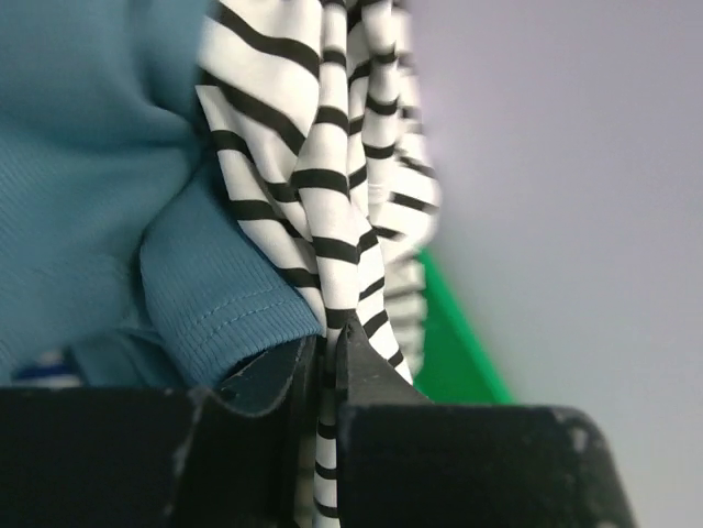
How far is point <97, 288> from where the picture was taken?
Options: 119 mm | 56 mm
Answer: 119 mm
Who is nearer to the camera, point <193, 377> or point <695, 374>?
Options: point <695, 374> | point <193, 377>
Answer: point <193, 377>
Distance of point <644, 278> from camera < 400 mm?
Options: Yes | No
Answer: Yes
